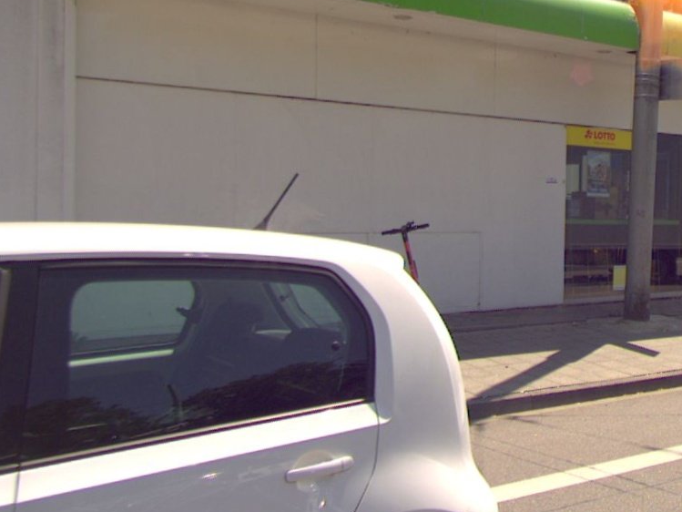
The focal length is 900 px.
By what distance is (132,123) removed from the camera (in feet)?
30.7

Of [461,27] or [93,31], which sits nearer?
[93,31]

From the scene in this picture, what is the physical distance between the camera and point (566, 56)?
38.6ft

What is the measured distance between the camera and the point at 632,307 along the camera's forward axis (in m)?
11.1

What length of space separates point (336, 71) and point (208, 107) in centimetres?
148

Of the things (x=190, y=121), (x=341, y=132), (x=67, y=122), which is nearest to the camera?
(x=67, y=122)

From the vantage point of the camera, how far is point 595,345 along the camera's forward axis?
9412 mm

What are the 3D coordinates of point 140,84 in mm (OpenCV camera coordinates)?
(-1892, -1623, 9380)

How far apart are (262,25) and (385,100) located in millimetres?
1608

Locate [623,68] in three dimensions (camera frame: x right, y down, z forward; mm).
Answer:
(3952, -2558, 12257)

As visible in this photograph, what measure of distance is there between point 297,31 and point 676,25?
4.94 m

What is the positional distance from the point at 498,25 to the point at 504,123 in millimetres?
1649

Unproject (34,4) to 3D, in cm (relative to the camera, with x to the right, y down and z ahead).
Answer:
(-264, -215, 869)

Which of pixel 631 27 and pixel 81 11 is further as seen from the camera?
pixel 631 27

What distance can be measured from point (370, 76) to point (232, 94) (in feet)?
5.25

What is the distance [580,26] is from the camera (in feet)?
34.0

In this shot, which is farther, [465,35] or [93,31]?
[465,35]

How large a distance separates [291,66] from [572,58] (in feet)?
13.3

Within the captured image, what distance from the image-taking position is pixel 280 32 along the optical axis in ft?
32.7

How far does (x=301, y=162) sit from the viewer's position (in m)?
10.2

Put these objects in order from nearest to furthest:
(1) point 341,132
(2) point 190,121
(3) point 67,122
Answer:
(3) point 67,122, (2) point 190,121, (1) point 341,132

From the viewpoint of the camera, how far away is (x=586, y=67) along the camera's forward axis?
471 inches

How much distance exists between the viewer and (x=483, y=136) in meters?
11.3
